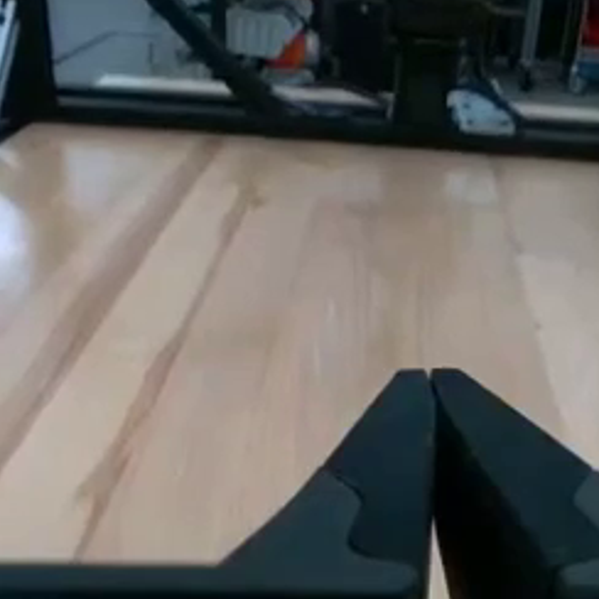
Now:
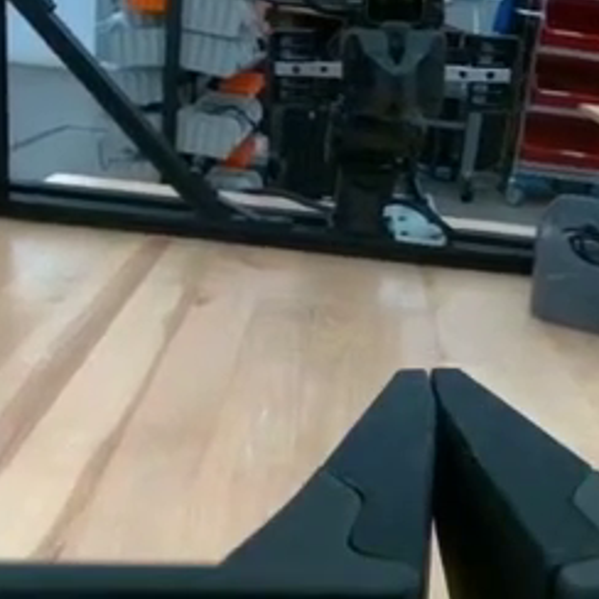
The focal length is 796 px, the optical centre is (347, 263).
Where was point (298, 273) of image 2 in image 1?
[358, 170]
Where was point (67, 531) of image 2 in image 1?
[131, 442]
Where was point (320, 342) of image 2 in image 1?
[385, 240]
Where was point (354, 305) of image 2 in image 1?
[419, 201]
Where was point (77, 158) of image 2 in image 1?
[128, 64]
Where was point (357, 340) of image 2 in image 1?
[424, 236]
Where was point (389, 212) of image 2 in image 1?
[452, 100]
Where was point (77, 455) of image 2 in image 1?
[137, 364]
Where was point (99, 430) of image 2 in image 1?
[159, 338]
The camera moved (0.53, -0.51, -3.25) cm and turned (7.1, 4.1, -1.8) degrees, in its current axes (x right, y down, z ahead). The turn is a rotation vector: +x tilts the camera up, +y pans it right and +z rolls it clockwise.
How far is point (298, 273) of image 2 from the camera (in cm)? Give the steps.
Match in image 1: (358, 170)
Lens distortion: small
With the camera's turn undone = (358, 170) rotated by (-7.1, -4.1, 1.8) degrees = (302, 269)
Disparity in x = 302 - 298 = 4 px, too small to triangulate
Depth by eye ≈ 68.1 cm
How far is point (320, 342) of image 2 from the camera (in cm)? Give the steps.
Match in image 1: (385, 240)
Lens distortion: small
With the camera's turn undone = (385, 240) rotated by (-7.1, -4.1, 1.8) degrees = (327, 339)
Disparity in x = 327 - 320 = 7 px, too small to triangulate
Depth by eye ≈ 55.6 cm
